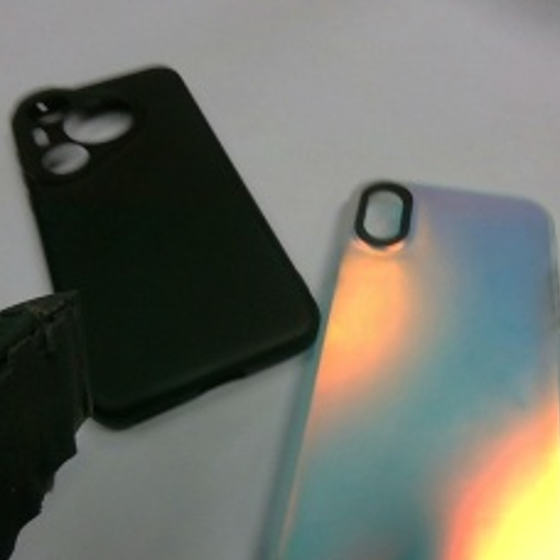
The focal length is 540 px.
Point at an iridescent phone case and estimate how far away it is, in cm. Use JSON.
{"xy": [423, 502], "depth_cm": 14.3}
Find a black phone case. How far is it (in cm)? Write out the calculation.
Position in the image: (160, 241)
Edges: (49, 269), (254, 202)
Size in pixels = √((254 - 49)² + (269 - 202)²) = 216 px
Actual size ≈ 7.5 cm
Depth = focal length × actual size / size in pixels = 540 × 7.5 / 216 = 18.8 cm
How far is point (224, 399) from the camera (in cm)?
16.4
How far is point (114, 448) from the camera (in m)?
0.156
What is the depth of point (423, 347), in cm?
17.0
